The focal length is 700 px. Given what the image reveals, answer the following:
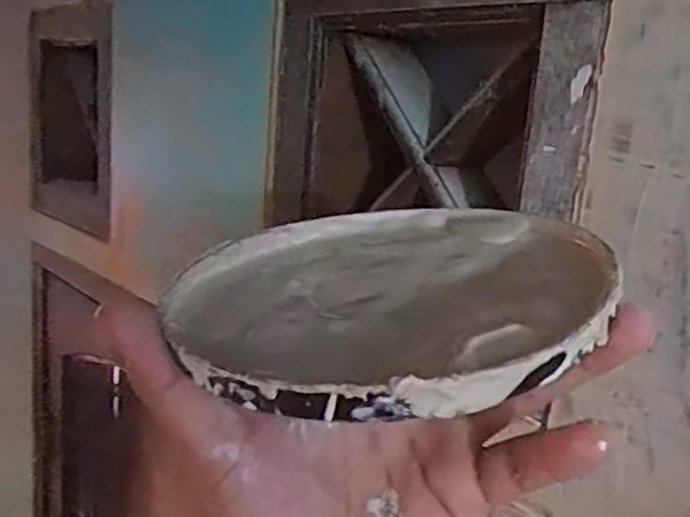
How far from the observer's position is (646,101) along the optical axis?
37.4cm

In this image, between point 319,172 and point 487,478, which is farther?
point 319,172

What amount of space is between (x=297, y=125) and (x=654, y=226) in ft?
1.02

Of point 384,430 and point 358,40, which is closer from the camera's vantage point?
point 384,430

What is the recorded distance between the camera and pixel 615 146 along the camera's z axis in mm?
391

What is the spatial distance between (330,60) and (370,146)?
0.09m

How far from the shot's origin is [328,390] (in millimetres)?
172

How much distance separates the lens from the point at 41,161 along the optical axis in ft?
2.92

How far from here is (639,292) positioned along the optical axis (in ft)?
1.26

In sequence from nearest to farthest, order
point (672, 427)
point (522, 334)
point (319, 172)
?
point (522, 334) < point (672, 427) < point (319, 172)

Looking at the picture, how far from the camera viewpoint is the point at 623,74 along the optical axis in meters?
0.38

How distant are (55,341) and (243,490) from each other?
1018 mm

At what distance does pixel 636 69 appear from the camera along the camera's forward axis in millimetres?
377

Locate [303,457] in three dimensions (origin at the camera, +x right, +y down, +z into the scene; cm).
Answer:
(-1.4, 6.8, 23.9)

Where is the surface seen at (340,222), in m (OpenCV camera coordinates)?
(-0.002, -0.016, 0.303)

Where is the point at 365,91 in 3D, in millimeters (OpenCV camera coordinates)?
(17, -143, 601)

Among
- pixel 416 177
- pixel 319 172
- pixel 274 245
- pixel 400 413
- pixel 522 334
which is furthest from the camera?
pixel 319 172

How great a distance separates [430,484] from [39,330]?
1044 millimetres

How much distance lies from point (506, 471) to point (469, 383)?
65 millimetres

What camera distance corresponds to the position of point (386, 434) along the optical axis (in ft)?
0.83

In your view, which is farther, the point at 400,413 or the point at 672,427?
the point at 672,427

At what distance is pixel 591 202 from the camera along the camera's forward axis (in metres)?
0.41

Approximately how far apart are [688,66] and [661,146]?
0.04 meters
